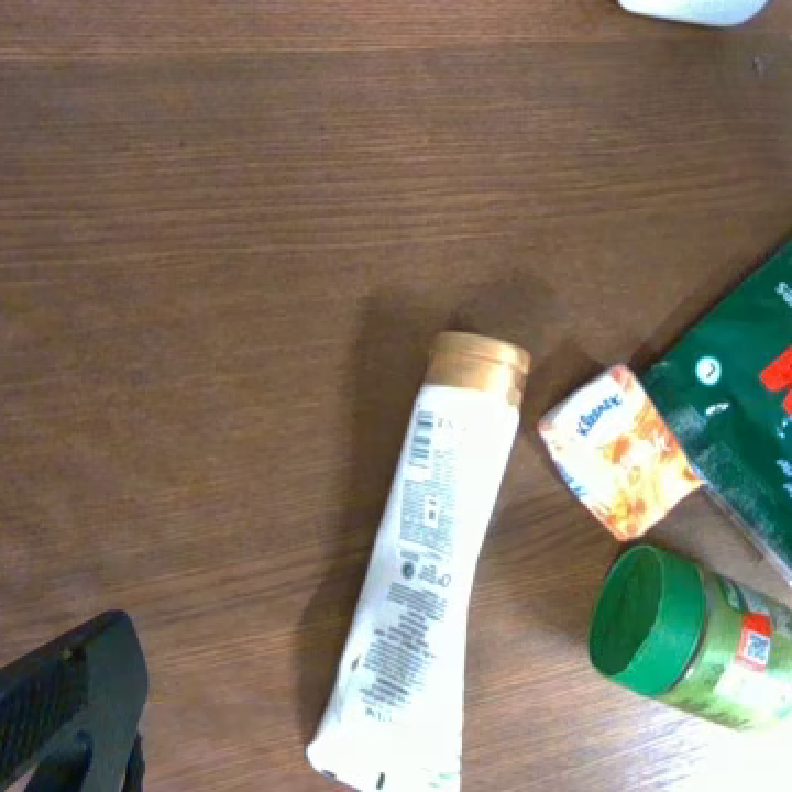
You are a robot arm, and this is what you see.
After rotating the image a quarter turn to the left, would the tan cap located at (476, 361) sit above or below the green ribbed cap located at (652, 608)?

Below.

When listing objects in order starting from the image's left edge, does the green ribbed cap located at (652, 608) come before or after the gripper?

After.

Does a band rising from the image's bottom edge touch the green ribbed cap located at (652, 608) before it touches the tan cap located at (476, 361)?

Yes.

